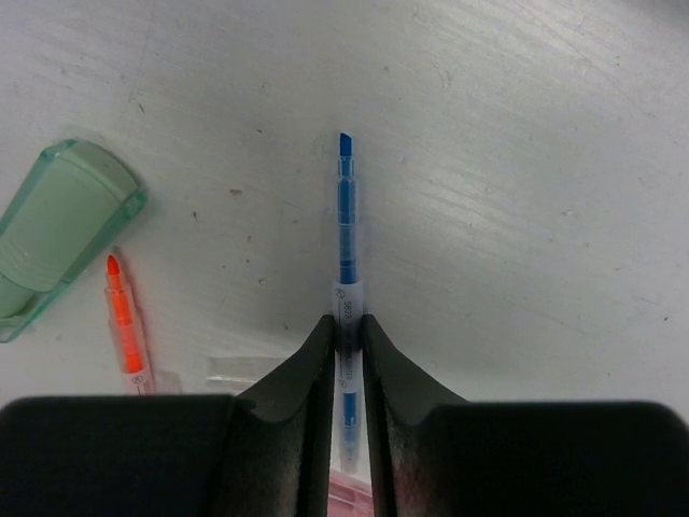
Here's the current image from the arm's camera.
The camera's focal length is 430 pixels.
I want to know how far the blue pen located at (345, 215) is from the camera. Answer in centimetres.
12.9 cm.
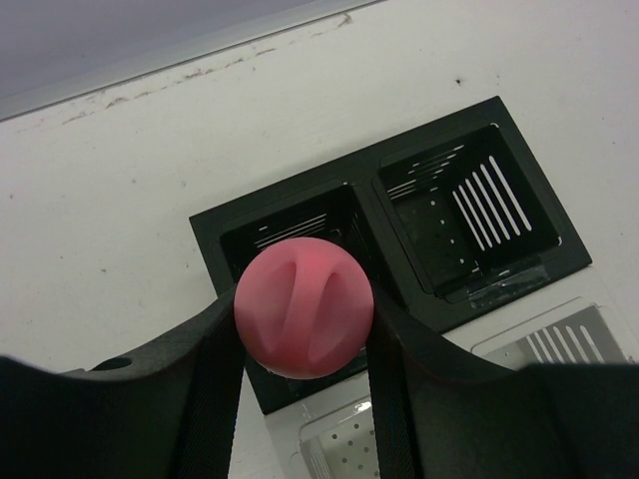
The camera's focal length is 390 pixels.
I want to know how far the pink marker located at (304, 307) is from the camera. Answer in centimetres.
10.3 cm.
